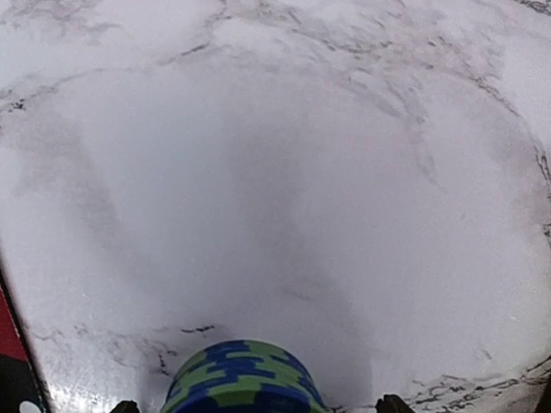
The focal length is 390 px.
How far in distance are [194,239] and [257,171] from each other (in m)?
0.022

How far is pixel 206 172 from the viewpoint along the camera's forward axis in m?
0.090

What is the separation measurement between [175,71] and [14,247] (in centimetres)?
6.1

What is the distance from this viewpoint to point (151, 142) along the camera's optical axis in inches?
3.47

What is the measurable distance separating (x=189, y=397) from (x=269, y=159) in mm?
55

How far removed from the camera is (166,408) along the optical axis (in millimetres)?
70

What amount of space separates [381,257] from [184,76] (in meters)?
0.065

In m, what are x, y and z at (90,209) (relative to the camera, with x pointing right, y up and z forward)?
(-0.044, -0.001, 0.088)

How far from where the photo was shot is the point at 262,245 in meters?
0.093

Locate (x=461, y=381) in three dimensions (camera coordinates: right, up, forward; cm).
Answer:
(5.8, -5.3, 10.4)

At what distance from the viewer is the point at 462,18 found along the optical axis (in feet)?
0.309

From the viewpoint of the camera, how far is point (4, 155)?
0.084 metres

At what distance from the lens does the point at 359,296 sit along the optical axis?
0.318 feet

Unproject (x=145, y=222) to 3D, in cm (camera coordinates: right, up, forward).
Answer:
(-3.1, -0.4, 9.0)

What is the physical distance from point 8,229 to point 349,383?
0.327 ft

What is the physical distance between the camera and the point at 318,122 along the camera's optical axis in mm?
92

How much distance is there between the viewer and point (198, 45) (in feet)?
0.287

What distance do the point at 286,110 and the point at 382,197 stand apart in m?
0.032
